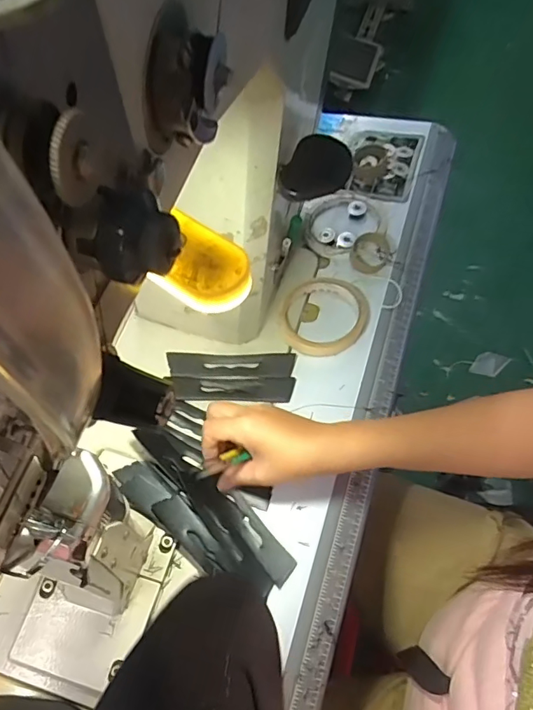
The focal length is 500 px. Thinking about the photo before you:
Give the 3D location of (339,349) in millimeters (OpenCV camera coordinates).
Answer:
(70, 3, 527)

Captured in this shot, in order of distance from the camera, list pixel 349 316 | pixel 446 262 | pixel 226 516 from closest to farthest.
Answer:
1. pixel 226 516
2. pixel 349 316
3. pixel 446 262

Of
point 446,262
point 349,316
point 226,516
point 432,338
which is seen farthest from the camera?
point 446,262

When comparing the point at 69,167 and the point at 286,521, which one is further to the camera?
the point at 286,521

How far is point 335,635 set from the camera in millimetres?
395

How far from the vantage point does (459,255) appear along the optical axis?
213.0 centimetres

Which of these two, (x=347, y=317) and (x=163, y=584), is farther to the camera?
(x=347, y=317)

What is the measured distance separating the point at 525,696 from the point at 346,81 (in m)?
1.926

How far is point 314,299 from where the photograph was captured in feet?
1.874

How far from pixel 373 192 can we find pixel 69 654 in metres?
0.589

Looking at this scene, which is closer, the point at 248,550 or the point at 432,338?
the point at 248,550

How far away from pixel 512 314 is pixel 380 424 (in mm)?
1128

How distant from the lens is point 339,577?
1.371 feet

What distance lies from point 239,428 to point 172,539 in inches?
4.64

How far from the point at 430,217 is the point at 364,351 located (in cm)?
20.3

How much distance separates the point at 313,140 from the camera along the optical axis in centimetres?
37.7

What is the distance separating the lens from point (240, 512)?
0.438 m

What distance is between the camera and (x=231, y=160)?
13.62 inches

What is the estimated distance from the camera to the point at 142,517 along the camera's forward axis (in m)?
0.412

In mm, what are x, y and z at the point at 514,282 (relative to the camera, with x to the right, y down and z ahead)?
(656, -167, 1480)

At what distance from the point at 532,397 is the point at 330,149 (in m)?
0.254

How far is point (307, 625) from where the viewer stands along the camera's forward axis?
38.6 centimetres

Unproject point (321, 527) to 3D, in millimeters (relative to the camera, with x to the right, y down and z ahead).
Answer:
(47, 158, 428)
